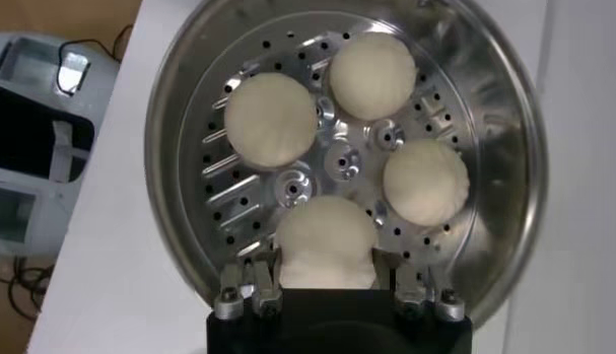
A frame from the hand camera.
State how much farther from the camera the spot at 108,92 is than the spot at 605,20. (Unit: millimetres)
383 mm
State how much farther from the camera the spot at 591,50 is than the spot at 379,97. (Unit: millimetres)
215 mm
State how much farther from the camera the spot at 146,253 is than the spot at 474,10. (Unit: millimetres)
140 mm
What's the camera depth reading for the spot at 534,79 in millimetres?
527 mm
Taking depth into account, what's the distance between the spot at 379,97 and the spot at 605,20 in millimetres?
481 mm
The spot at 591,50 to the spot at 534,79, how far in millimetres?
78 mm
